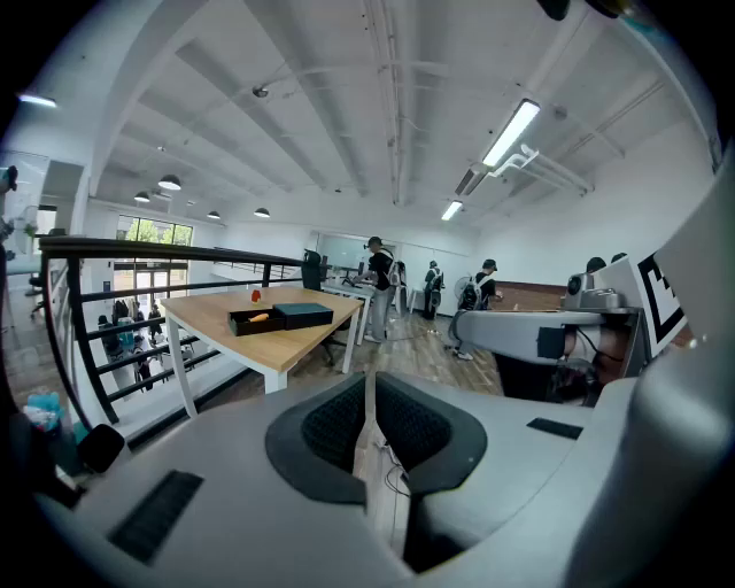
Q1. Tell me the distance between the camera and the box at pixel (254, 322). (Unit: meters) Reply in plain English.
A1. The camera is separated from the box at pixel (254, 322) by 0.55 m.

